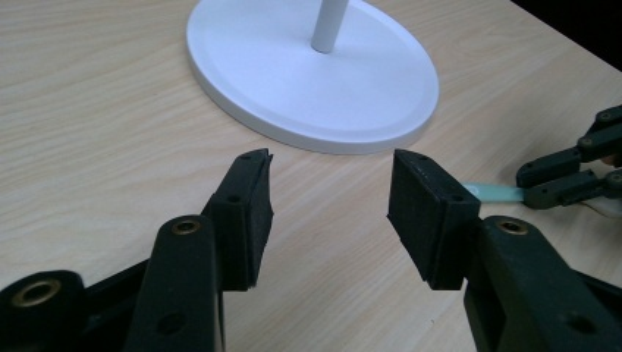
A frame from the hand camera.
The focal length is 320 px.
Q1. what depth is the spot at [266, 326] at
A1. 14.4 cm.

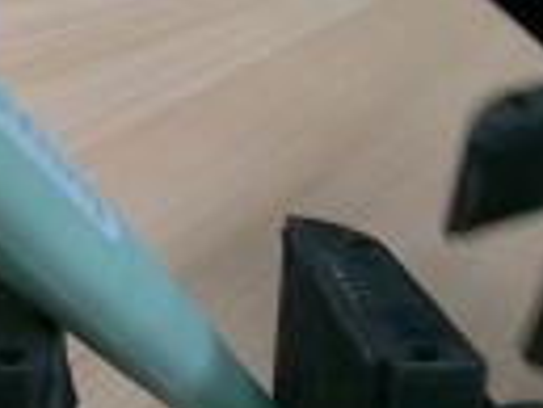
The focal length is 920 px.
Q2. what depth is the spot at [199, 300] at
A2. 21.2 cm.

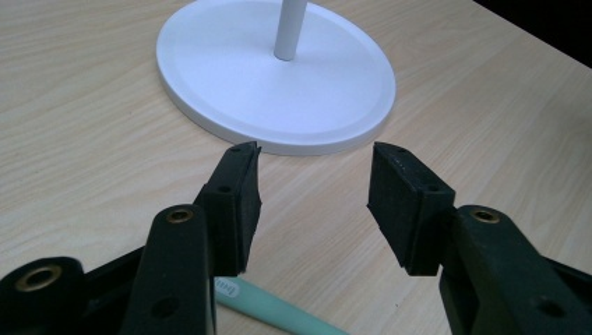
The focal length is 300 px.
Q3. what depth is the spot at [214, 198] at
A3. 7.8 cm.

